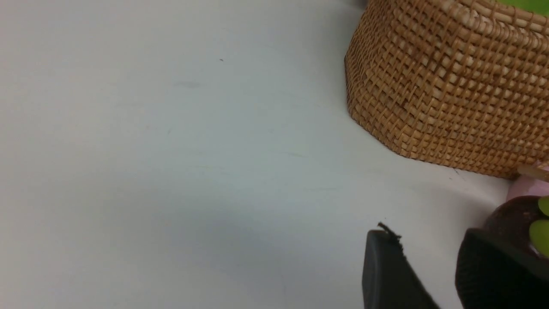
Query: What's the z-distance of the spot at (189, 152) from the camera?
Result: 26.1 centimetres
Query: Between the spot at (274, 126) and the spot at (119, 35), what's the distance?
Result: 15.8 centimetres
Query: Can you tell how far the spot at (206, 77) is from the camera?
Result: 32.2 centimetres
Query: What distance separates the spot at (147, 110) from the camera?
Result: 27.9 centimetres
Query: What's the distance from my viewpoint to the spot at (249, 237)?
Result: 22.7 centimetres
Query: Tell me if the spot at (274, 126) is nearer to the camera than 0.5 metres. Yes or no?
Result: yes
